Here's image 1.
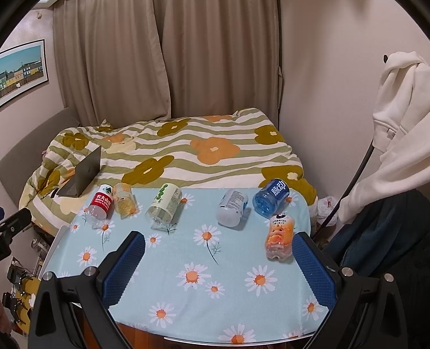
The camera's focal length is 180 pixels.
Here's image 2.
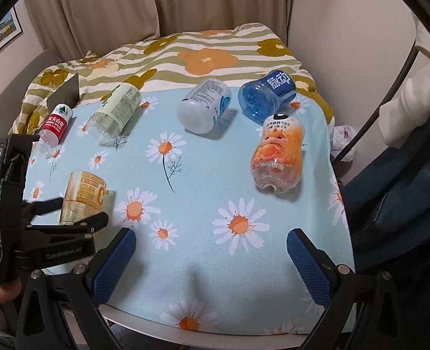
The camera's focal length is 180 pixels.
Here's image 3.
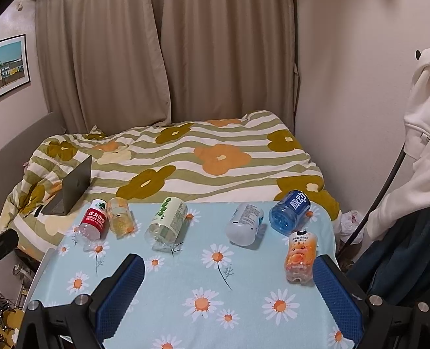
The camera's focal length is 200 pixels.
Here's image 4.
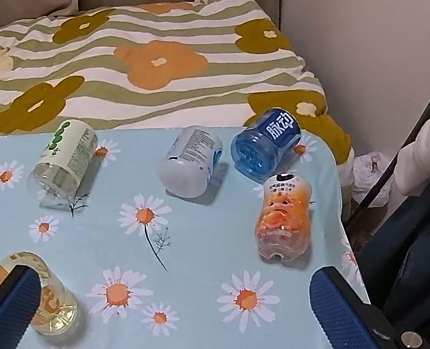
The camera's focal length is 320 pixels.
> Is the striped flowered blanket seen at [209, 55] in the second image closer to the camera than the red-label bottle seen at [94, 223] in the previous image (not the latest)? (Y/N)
N
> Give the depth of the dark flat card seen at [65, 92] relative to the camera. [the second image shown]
0.620 m
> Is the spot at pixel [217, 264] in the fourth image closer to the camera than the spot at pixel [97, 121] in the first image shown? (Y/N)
Y
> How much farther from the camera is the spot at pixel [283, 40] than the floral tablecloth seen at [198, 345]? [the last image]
0.772 m
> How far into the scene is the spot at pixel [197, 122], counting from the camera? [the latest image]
0.654 m
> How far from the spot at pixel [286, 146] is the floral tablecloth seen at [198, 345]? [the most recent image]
0.261 m
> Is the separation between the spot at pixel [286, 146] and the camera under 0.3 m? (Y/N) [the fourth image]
N
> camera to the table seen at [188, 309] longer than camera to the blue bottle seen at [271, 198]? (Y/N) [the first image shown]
N
